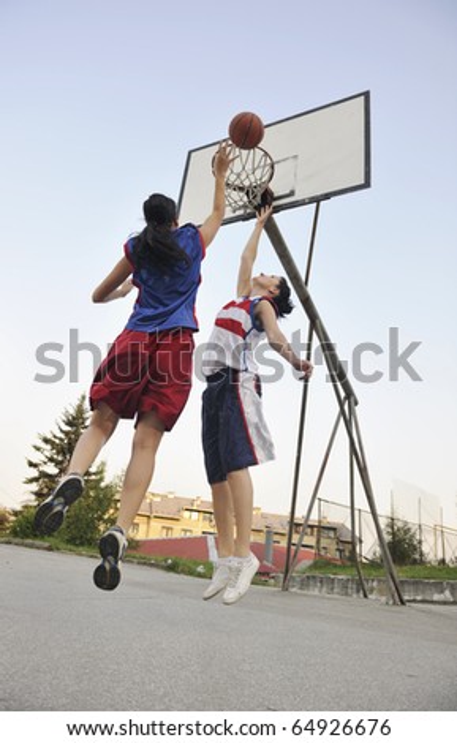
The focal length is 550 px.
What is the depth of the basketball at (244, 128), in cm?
323.2
